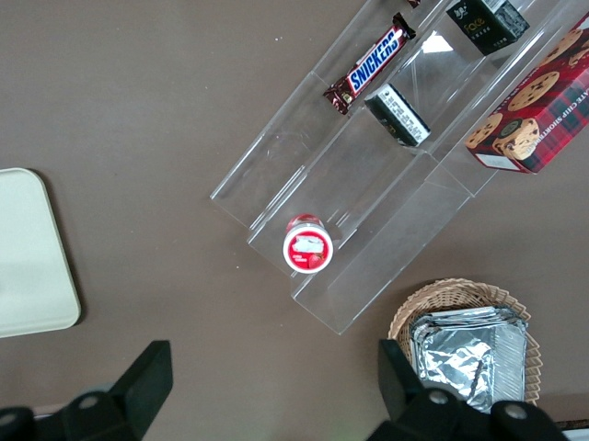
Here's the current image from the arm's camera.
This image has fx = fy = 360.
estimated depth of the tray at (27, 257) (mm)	564
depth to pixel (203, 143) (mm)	534
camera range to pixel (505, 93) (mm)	374
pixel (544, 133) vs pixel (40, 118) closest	pixel (544, 133)
